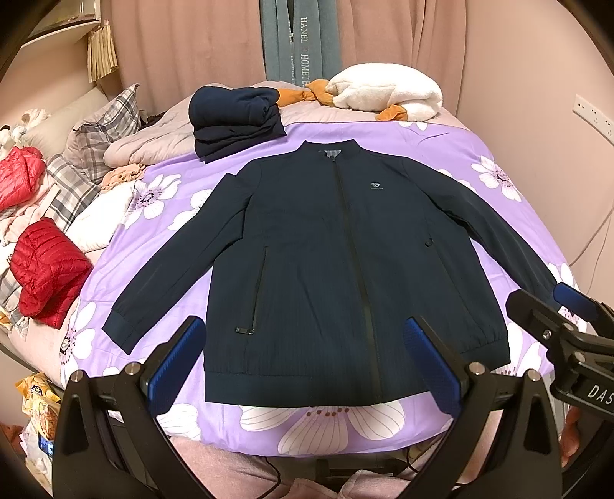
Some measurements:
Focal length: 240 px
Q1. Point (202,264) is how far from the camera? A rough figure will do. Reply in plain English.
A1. Close to 16 inches.

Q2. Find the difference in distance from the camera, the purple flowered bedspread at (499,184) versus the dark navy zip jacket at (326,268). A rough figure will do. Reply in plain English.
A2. Roughly 7 inches.

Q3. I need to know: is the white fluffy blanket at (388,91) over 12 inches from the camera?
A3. Yes.

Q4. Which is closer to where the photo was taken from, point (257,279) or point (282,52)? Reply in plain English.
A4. Point (257,279) is nearer the lens.

